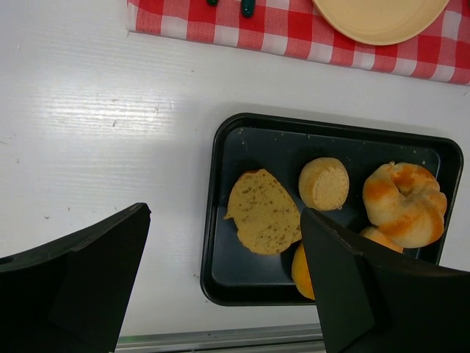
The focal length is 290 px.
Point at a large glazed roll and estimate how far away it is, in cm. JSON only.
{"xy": [405, 202], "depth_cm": 35.0}
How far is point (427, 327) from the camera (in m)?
0.058
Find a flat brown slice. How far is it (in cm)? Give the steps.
Pixel: (265, 212)
Opposite edges: (237, 231), (289, 194)
Size in the image = √((289 − 237)² + (231 − 194)²) = 64 px
Actual size ≈ 7.6 cm
Distance = focal length × actual size / size in the image = 290 × 7.6 / 64 = 34.4 cm
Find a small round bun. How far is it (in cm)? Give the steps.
Pixel: (324, 183)
Opposite edges: (298, 184), (349, 184)
Size in the image = 349 − 298 = 51 px
Actual size ≈ 6.0 cm
Distance = focal length × actual size / size in the image = 290 × 6.0 / 51 = 34.1 cm
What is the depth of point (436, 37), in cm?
35.6
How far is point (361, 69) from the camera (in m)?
0.355
